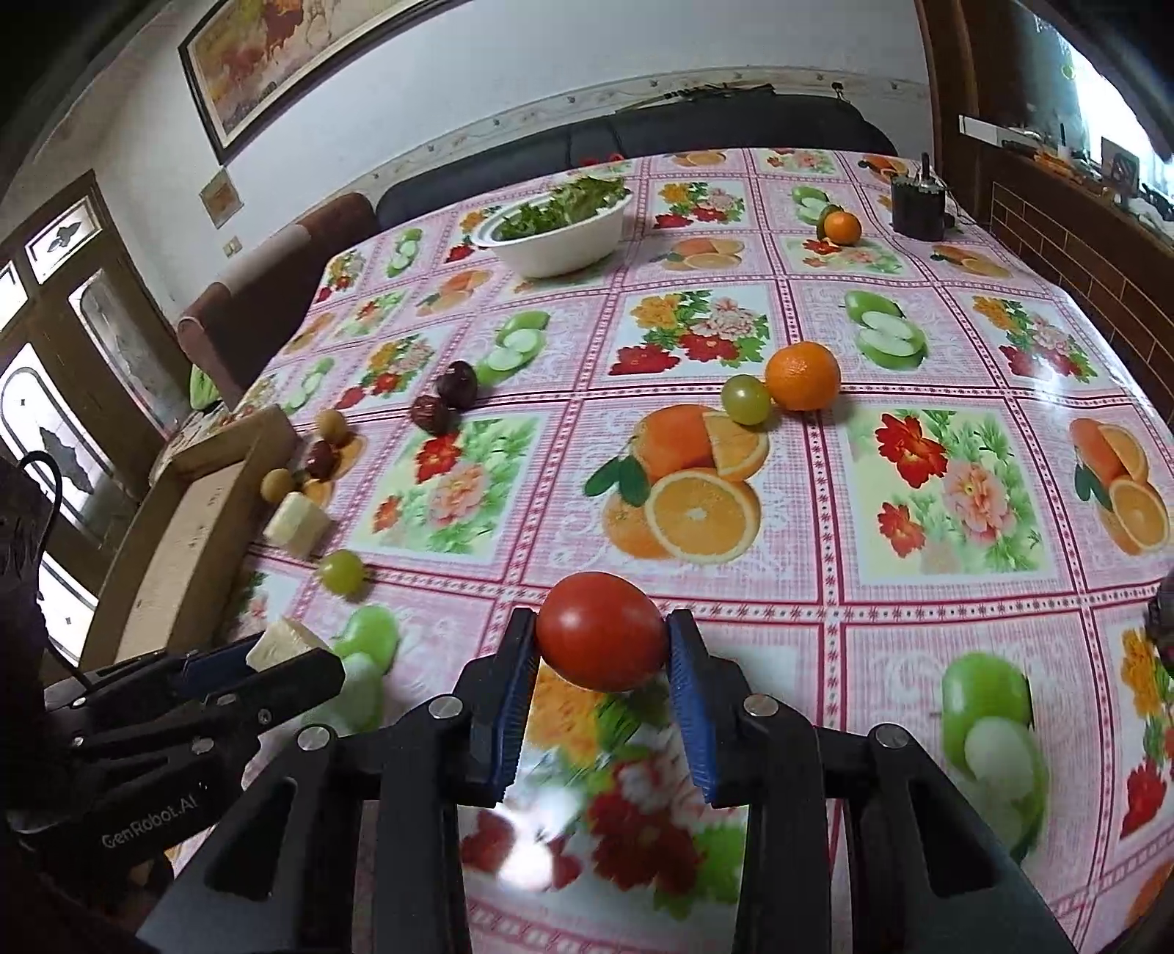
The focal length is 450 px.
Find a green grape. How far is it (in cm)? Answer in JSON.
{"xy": [743, 395], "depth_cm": 19.4}
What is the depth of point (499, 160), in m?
1.19
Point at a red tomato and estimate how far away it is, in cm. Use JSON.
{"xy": [601, 634], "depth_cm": 10.6}
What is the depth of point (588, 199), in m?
0.32
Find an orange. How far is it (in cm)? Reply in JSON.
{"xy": [703, 518], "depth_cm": 17.8}
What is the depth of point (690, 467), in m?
0.20
